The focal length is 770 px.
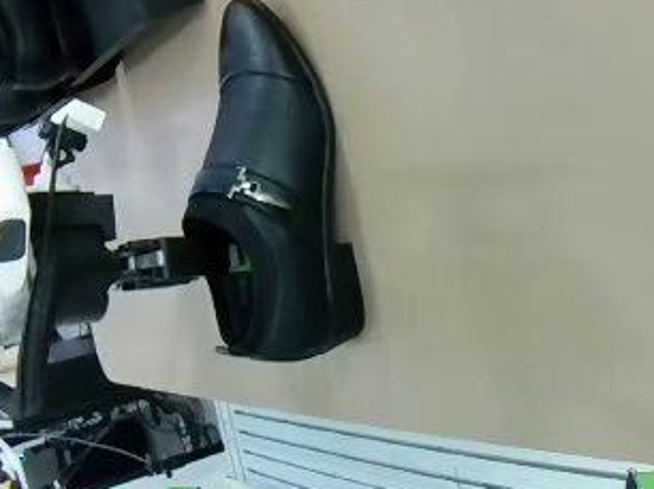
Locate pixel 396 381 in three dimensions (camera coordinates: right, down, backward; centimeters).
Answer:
(4.9, 9.7, -54.6)

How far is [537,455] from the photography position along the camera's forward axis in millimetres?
632

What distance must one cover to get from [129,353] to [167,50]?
437 millimetres

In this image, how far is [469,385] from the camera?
486 millimetres

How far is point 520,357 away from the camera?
445 mm

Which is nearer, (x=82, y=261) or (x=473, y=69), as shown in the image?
(x=473, y=69)

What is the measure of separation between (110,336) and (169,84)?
1.472 feet

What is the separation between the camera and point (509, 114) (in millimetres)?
418

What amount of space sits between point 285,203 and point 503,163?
0.523 ft

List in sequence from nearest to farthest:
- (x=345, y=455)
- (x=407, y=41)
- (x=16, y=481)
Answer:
(x=407, y=41) < (x=345, y=455) < (x=16, y=481)

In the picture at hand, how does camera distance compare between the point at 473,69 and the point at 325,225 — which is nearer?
the point at 473,69

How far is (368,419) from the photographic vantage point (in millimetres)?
585

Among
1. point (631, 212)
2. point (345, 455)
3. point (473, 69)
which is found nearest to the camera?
point (631, 212)

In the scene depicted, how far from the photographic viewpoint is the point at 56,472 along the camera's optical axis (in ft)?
11.347

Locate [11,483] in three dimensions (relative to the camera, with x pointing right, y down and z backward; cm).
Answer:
(-133.6, 97.9, -296.8)

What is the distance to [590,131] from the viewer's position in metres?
0.377

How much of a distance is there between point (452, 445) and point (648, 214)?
425mm

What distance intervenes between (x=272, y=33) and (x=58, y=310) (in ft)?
0.809

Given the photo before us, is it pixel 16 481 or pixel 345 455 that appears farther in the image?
pixel 16 481

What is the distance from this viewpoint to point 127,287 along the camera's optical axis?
53.8 cm

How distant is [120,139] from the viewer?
2.934 ft

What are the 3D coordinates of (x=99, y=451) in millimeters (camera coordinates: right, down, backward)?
(-1086, 961, -3474)

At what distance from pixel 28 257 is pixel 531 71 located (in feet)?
1.057
